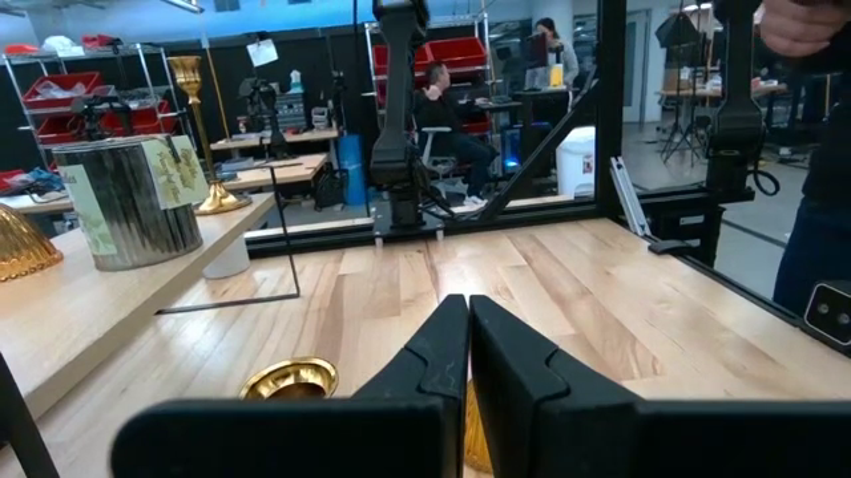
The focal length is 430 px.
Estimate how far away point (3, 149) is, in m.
4.33
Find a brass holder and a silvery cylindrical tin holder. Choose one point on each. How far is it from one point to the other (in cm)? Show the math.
Brass holder: at (299, 379), depth ≈ 39.9 cm
Silvery cylindrical tin holder: at (140, 234), depth ≈ 31.0 cm
Offset across the image ≈ 16.0 cm
Depth offset = 39.9 - 31.0 = 8.9 cm
Total distance = √(offset across the image² + depth offset²) = √(16.0² + 8.9²) = 18.3 cm
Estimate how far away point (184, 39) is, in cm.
460.0
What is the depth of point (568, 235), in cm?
71.1
